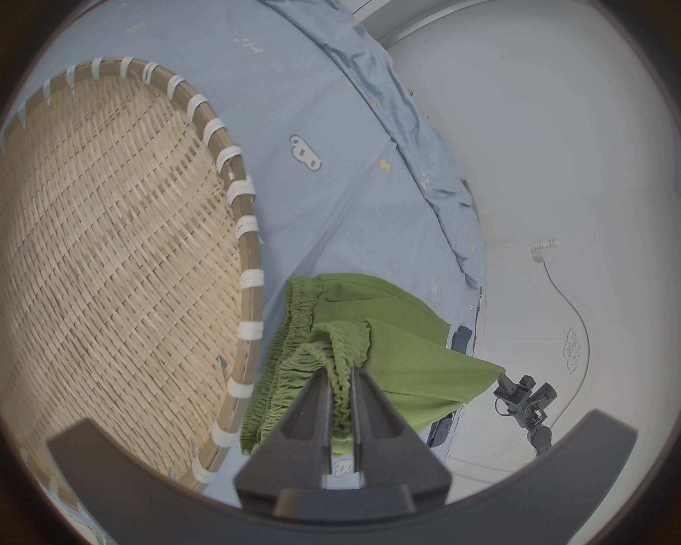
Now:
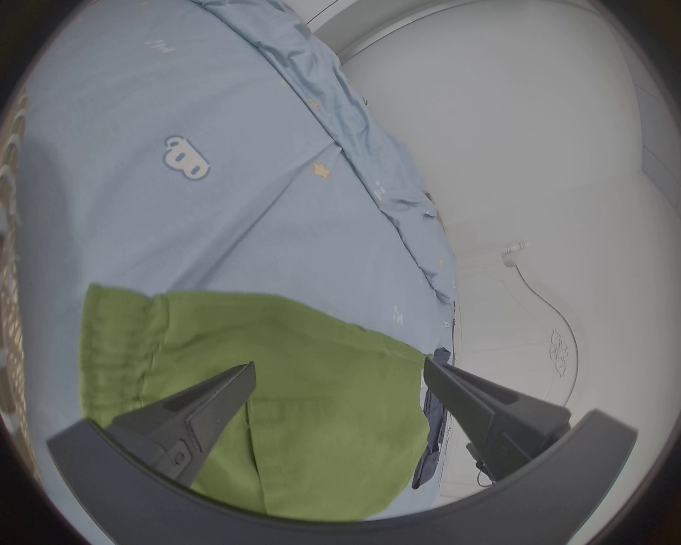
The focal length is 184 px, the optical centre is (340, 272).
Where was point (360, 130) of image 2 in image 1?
[411, 128]
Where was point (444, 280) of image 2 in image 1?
[473, 265]
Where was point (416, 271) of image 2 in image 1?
[450, 254]
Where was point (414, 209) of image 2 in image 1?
[452, 198]
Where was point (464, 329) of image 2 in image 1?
[487, 316]
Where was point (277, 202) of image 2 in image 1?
[361, 190]
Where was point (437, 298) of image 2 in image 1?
[465, 281]
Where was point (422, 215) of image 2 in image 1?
[459, 204]
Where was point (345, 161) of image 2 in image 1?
[399, 155]
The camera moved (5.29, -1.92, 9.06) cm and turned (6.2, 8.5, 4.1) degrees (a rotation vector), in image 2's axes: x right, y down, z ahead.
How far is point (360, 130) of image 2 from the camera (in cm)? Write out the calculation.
Same point in image 1: (411, 128)
Lens distortion: too large to triangulate
Estimated depth ≈ 34.2 cm
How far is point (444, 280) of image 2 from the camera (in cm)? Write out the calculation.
Same point in image 1: (473, 265)
Lens distortion: too large to triangulate
Estimated depth ≈ 65.3 cm
